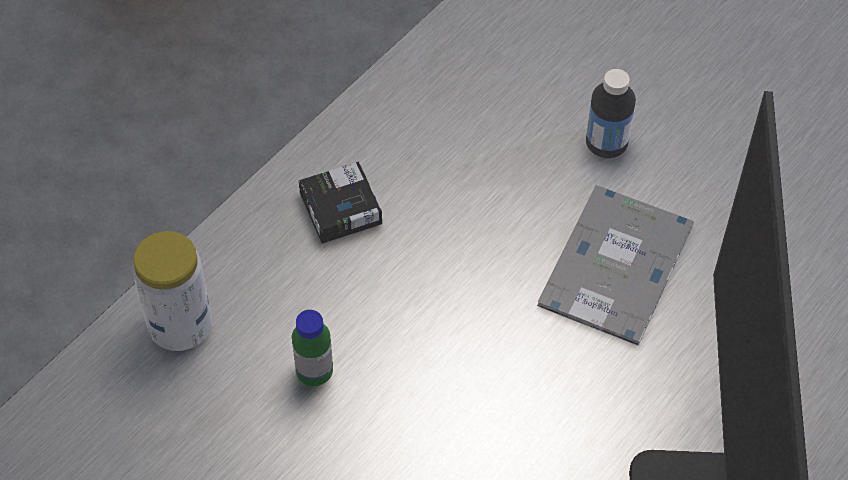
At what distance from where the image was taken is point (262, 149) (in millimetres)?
3002

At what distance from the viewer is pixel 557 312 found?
1940mm

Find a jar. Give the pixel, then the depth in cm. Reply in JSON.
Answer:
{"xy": [172, 290], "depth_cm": 180.3}

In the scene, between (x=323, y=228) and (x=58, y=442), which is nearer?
(x=58, y=442)

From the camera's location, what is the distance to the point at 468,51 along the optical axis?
2.164 m

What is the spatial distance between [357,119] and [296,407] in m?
0.418

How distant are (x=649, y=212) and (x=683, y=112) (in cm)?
17.2

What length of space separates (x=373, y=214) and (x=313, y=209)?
7.3cm

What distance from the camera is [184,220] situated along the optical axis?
9.561 feet

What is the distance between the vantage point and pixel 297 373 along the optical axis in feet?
6.175

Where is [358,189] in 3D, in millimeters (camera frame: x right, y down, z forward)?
(-80, -61, 2003)

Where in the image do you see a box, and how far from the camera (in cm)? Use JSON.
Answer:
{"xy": [340, 202], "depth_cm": 199.2}

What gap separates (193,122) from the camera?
9.961 ft

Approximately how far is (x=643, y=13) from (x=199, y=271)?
0.743 meters

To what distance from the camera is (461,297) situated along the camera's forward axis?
1953 mm

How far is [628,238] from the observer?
1989mm

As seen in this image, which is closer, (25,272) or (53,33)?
(25,272)

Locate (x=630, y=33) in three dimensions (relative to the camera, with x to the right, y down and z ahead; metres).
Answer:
(0.273, -0.273, 2.182)

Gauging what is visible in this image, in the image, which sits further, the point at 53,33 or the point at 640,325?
the point at 53,33
